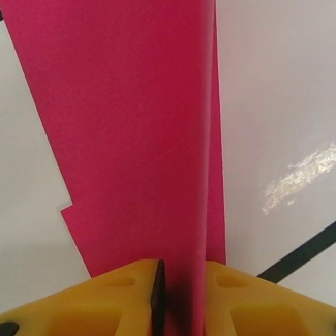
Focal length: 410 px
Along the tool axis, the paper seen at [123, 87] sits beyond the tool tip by 1.3 in.
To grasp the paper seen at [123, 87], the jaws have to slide left.
